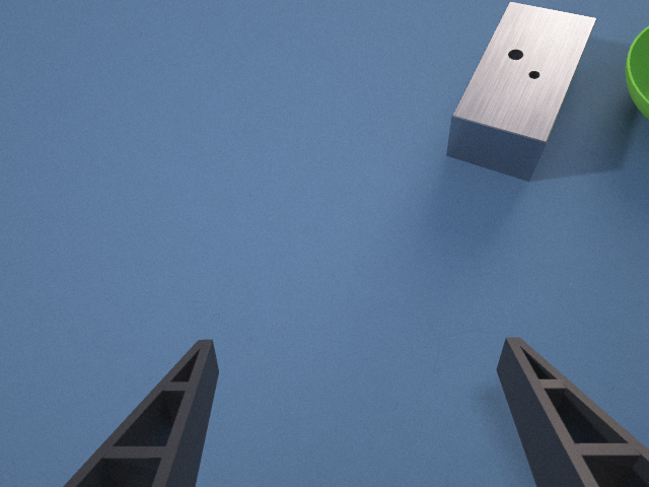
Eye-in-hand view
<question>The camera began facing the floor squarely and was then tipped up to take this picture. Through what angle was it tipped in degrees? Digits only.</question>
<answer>27</answer>
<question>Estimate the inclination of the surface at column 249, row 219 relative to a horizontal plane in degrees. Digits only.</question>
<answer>0</answer>
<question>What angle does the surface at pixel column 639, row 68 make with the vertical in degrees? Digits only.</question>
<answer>40</answer>
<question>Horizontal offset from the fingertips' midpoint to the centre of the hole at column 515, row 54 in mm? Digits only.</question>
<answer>176</answer>
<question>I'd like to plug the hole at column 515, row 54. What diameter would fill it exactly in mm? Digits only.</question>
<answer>7</answer>
